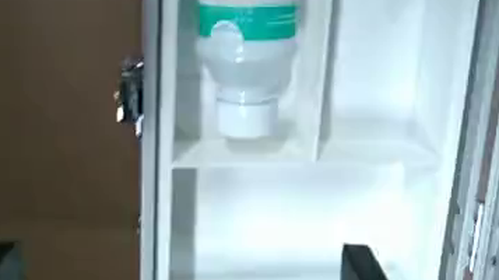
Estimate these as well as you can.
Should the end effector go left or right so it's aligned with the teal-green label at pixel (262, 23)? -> Right.
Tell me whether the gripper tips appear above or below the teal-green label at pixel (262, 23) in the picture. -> Below.
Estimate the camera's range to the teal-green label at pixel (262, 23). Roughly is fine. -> 0.22 meters.
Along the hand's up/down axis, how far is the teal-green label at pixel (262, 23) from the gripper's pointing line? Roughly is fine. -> Up by 0.06 meters.
